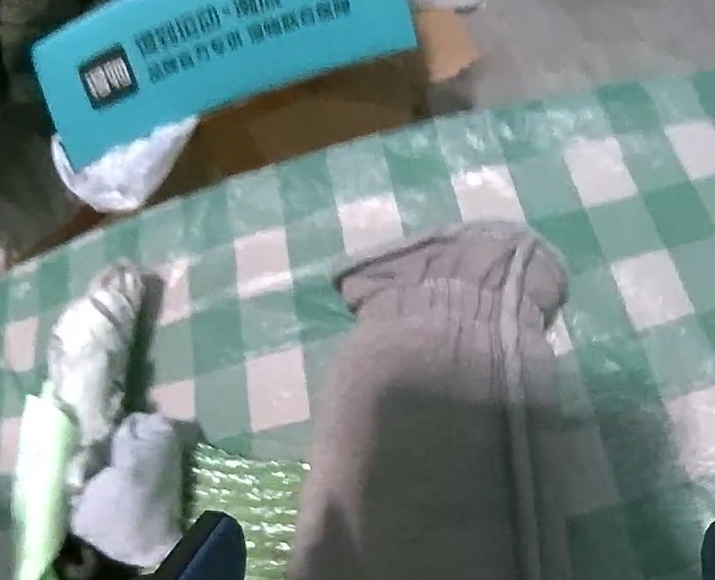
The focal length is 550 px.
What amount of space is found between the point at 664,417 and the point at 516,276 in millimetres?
88

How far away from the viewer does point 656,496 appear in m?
0.181

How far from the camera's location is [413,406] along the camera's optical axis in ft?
0.585

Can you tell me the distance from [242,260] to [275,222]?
1.04 inches

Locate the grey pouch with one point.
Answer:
(443, 521)

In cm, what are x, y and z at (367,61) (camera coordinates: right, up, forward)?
(0.1, 20.8, 47.6)

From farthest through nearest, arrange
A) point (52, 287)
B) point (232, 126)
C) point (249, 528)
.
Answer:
point (232, 126) → point (52, 287) → point (249, 528)

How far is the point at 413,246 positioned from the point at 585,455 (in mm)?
108

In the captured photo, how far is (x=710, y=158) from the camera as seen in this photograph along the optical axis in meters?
0.243

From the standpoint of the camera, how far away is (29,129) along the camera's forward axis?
0.554 metres

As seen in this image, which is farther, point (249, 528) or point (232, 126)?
point (232, 126)

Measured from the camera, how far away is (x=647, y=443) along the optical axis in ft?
0.635

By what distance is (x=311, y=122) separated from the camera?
536mm

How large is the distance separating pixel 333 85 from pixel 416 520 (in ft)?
1.424

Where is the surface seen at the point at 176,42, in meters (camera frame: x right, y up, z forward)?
(-0.168, 0.220, 0.440)

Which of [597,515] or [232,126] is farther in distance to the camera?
[232,126]

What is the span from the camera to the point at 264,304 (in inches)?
11.04

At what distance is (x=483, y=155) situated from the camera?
0.278 m
